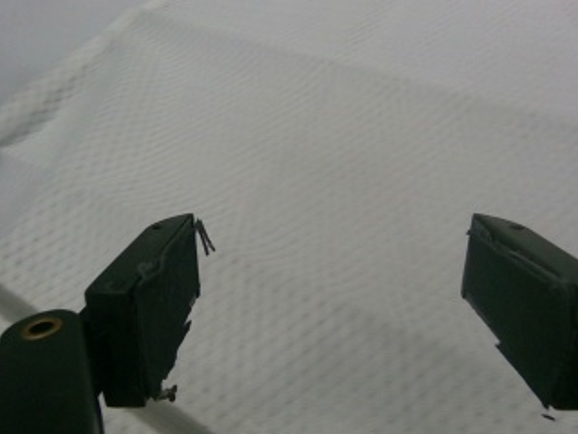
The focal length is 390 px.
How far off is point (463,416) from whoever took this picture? 0.153m.
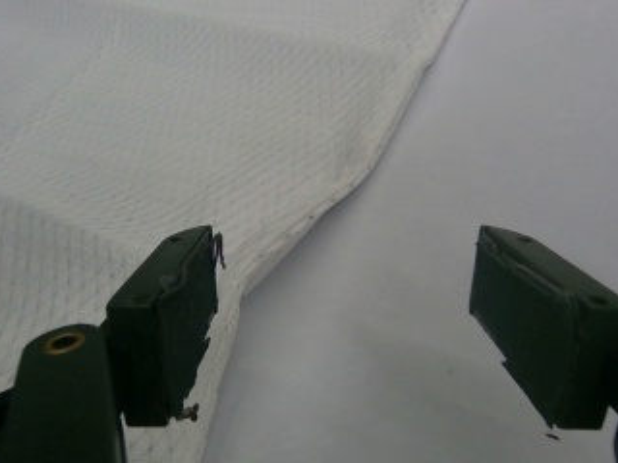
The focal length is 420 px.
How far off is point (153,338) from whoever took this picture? 0.069m.
